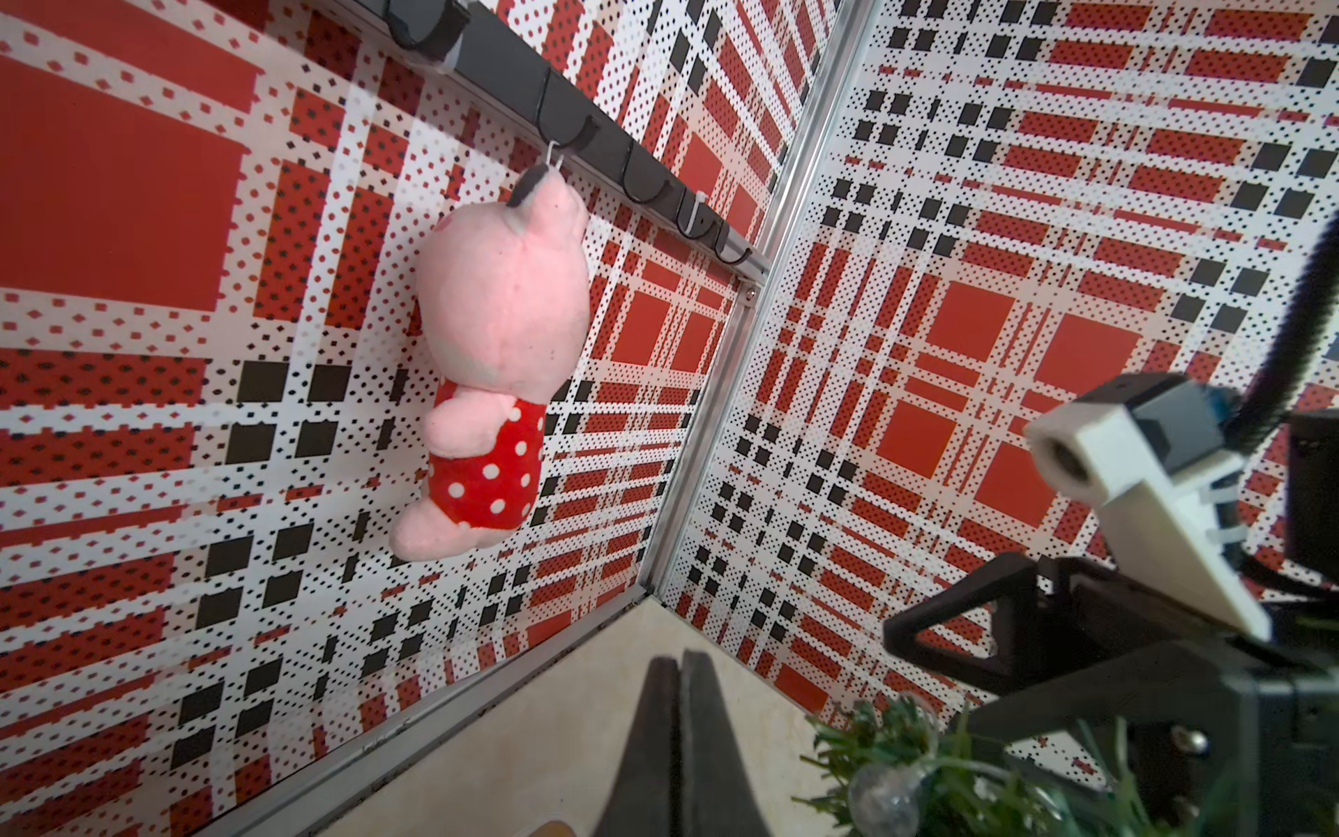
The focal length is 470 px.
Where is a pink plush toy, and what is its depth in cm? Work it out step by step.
Pixel: (504, 280)
Opposite edges: (477, 547), (513, 192)
Size in the image = sqrt((513 - 477)**2 + (547 - 192)**2) = 357 px
True size ~ 17.5 cm
Depth = focal length * true size / size in the image = 470 * 17.5 / 357 = 23.0 cm
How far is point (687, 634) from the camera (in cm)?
62.2
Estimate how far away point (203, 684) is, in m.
0.285
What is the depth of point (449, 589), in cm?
43.2
